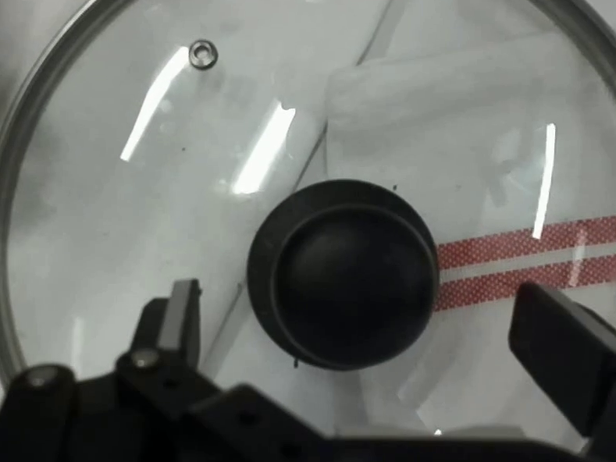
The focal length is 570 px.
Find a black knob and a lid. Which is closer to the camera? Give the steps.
Black knob: pixel (343, 268), depth: about 16.5 cm
Lid: pixel (343, 134), depth: about 21.2 cm
Comparison: 16.5 < 21.2
Closer to the camera: black knob
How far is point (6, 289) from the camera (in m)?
0.22
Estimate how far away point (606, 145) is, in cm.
21.6
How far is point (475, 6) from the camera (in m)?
0.22
